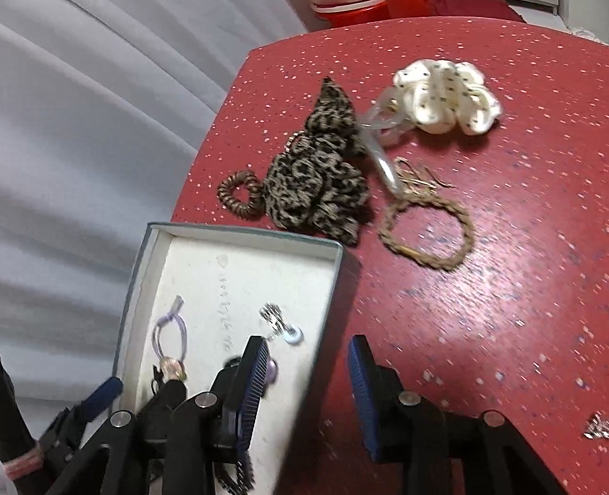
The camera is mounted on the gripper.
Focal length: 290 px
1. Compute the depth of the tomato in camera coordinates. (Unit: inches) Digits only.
No tomato in this image
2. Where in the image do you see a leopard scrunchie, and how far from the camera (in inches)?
313,176, 7.2 in
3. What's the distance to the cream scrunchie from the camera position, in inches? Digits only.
5.7
